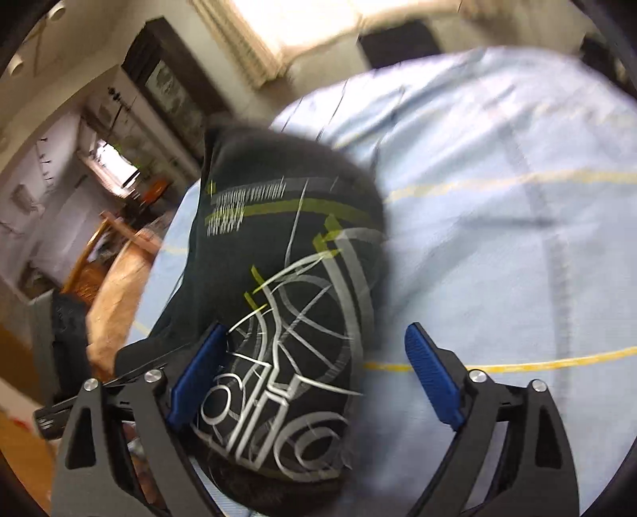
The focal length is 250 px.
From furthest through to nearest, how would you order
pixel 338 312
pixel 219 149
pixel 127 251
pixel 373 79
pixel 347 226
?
pixel 127 251 → pixel 373 79 → pixel 219 149 → pixel 347 226 → pixel 338 312

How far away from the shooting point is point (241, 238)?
13.1 cm

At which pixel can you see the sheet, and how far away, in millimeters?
[497,239], 150 millimeters

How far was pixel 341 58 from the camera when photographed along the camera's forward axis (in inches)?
41.44

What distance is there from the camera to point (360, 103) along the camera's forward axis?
1.498ft

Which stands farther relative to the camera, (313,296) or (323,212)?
(323,212)

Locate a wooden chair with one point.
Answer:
[119, 247]

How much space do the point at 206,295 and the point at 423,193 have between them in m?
0.205

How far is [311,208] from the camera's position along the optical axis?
0.131m

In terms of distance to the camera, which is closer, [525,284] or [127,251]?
[525,284]

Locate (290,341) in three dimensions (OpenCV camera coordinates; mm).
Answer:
(-11, 34, 99)

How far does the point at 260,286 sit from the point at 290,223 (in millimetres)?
36

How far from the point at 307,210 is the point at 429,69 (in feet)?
2.010

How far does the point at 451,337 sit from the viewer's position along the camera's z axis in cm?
13.3

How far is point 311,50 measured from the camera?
41.21 inches

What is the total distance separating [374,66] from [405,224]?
4.321 feet

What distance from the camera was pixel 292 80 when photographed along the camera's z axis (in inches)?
49.27

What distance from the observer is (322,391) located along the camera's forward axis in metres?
0.089

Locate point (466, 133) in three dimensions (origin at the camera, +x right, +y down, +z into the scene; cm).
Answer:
(19.0, -15.9, 23.4)
